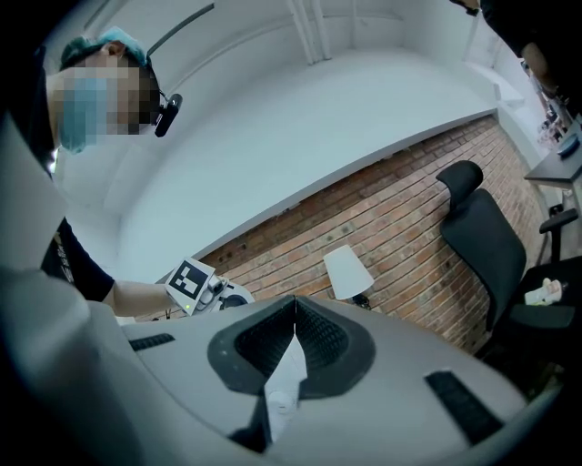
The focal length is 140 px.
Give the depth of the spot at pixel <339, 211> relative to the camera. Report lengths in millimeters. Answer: 660mm
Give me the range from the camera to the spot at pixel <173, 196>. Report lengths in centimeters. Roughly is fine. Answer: 92cm
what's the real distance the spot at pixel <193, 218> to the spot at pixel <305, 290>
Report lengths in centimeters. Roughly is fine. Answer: 80cm
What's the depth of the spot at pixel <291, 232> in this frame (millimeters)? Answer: 707mm
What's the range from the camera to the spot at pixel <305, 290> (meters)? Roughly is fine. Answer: 0.62m
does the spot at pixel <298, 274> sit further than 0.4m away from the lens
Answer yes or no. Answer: yes
